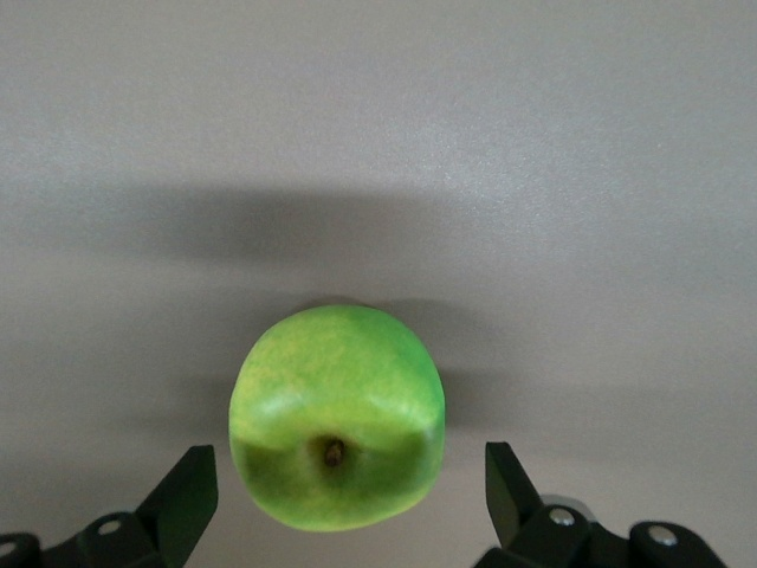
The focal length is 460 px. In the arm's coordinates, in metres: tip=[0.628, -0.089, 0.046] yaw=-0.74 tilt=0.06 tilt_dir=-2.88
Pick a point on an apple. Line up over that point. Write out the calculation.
Apple: at (337, 405)
Where the gripper would land: (351, 452)
Offset right in the image: about -0.002 m
Offset up in the image: about 0.025 m
Image right, in the arm's axes = (cos(yaw), sin(yaw)) = (cos(-0.74), sin(-0.74)) = (0.738, -0.674)
Image up, in the arm's axes = (-sin(yaw), cos(yaw)) = (0.674, 0.738)
Move = offset right * image right + offset up * image up = -0.002 * (0.738, -0.674) + 0.025 * (0.674, 0.738) = (0.015, 0.020) m
Target = tip + move = (0.628, -0.089) + (0.015, 0.020) = (0.643, -0.069) m
Length of the move = sqrt(0.015^2 + 0.020^2) = 0.025 m
Lined up to begin with (within 0.02 m)? 0.025 >= 0.02, so no
